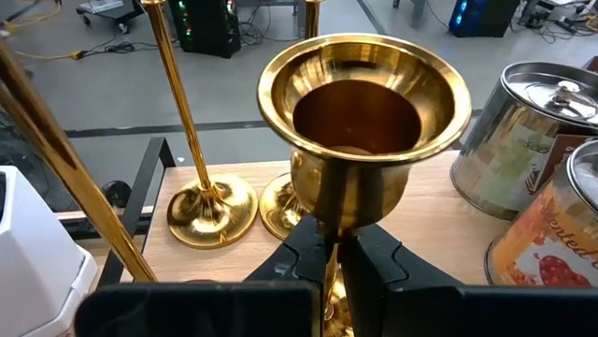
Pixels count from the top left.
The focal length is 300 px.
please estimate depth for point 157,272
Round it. 20cm, roughly.
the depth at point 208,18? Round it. The depth is 259cm.
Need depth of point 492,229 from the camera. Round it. 23cm from the camera.
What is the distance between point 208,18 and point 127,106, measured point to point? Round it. ~105cm
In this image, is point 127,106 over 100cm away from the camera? yes
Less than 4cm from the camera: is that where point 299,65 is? no
